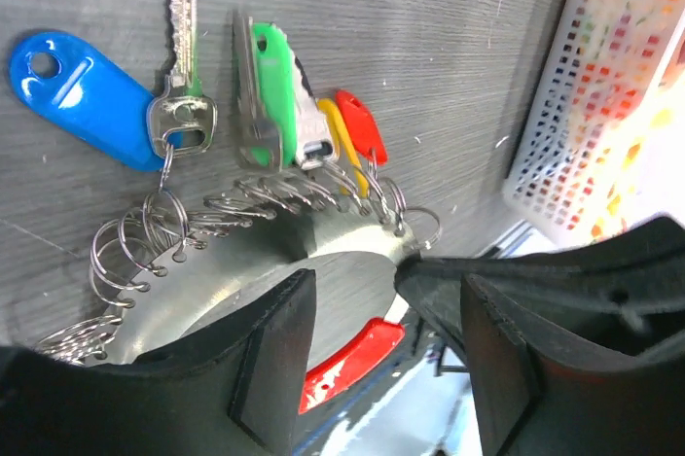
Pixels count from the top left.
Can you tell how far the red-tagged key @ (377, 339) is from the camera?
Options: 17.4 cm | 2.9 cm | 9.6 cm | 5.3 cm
17.4 cm
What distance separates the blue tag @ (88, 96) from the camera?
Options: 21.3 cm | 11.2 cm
11.2 cm
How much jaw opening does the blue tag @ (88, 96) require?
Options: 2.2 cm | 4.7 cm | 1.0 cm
2.2 cm
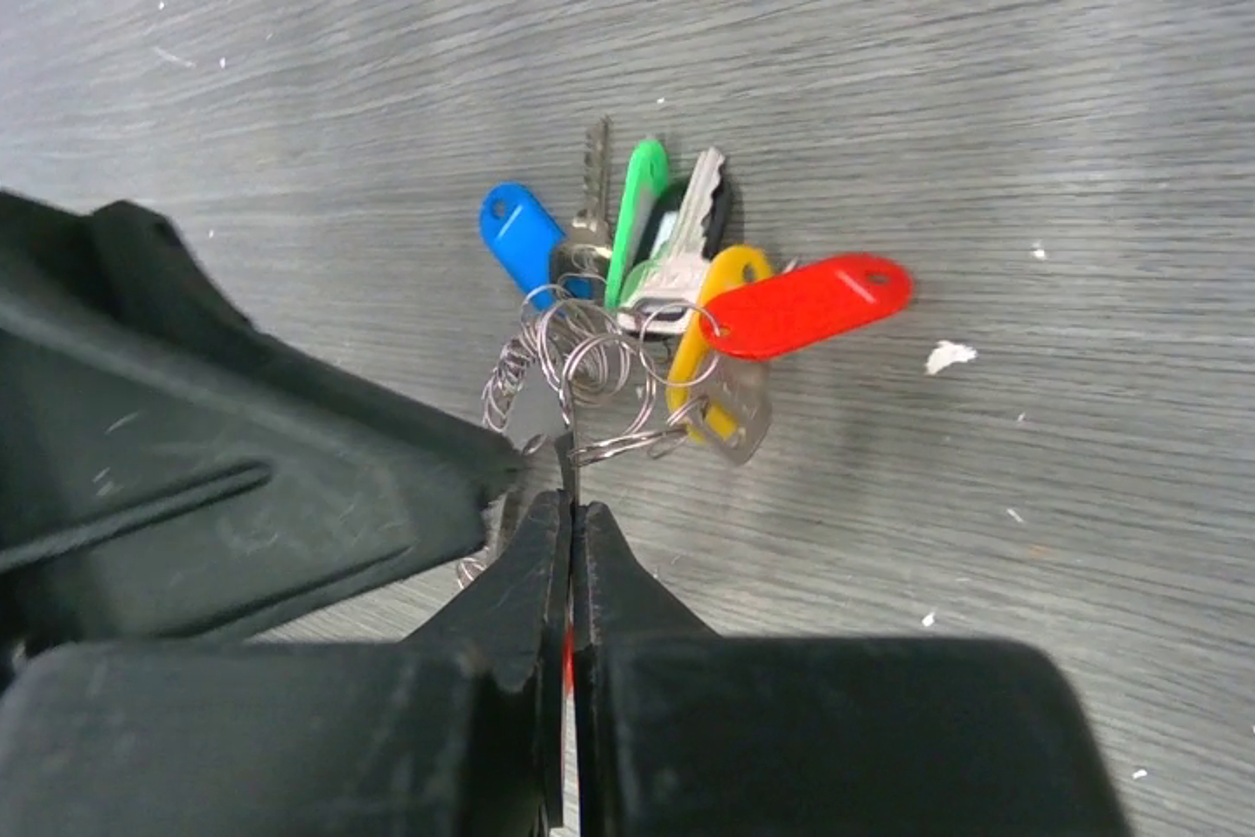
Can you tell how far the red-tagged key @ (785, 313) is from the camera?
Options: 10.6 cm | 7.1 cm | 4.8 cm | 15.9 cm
15.9 cm
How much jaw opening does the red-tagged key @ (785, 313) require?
1.6 cm
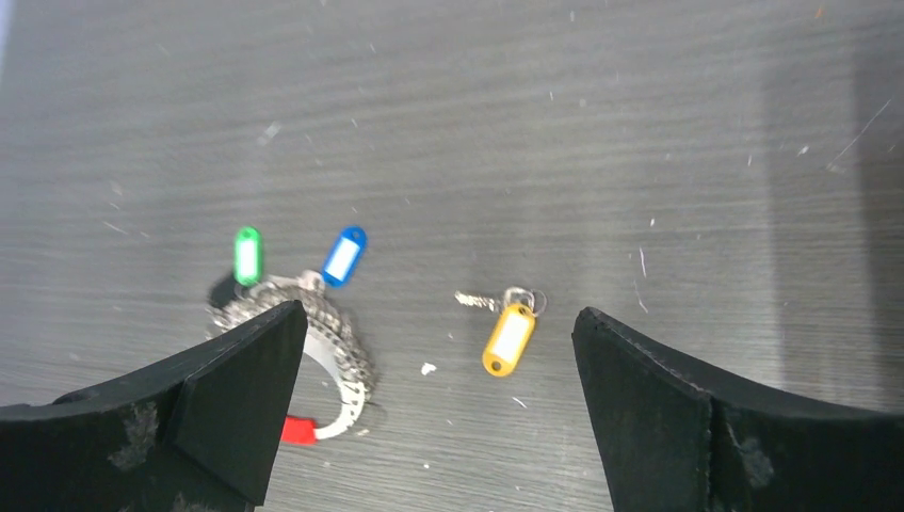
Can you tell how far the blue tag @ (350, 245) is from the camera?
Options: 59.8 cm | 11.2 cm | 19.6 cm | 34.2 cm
34.2 cm
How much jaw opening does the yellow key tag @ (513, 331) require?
2.2 cm
